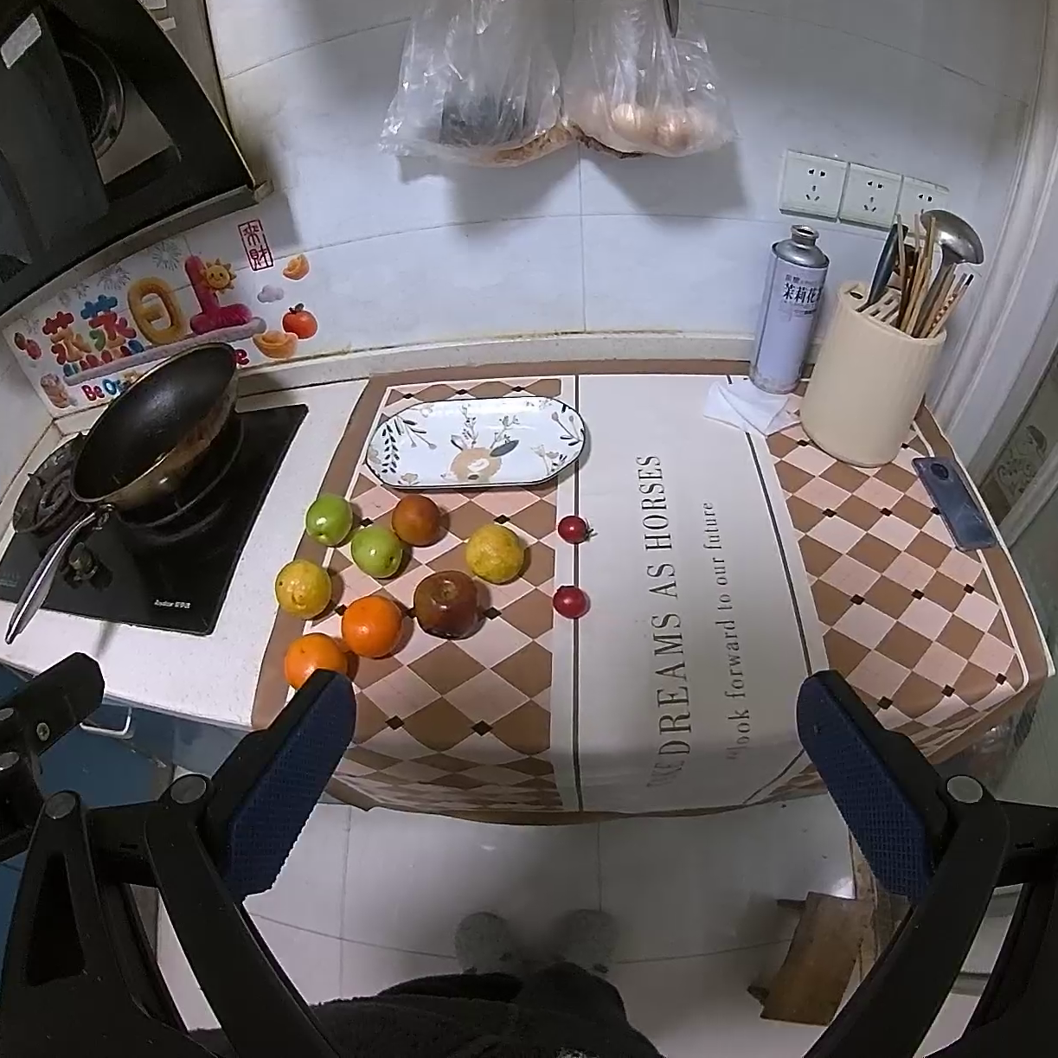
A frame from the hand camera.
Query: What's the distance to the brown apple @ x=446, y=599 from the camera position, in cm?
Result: Looks like 47.6 centimeters.
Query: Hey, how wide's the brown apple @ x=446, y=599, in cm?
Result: It's about 6.2 centimeters across.
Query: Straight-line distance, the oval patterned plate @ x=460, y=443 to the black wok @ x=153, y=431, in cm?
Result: Best guess: 52.0 centimeters.
